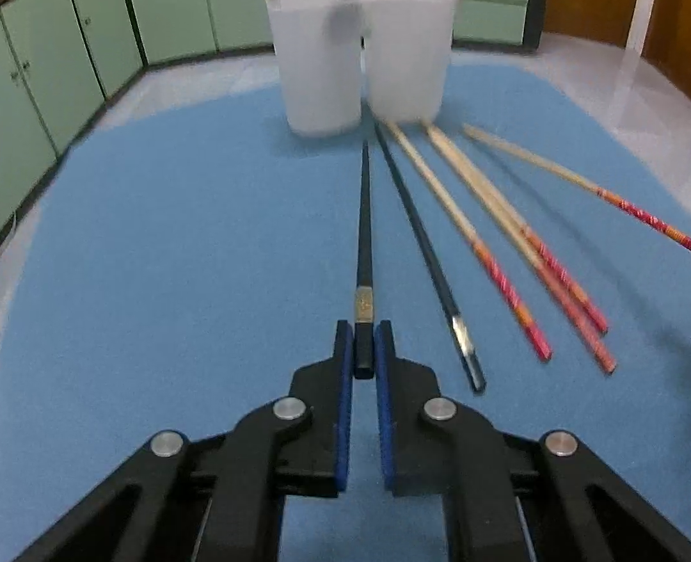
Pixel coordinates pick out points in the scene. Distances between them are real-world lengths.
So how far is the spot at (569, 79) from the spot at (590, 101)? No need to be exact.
around 0.22 metres
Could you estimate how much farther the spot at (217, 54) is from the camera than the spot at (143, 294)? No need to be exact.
around 1.54 metres
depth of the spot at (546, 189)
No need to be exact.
around 0.27 metres
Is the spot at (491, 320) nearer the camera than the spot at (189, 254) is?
yes
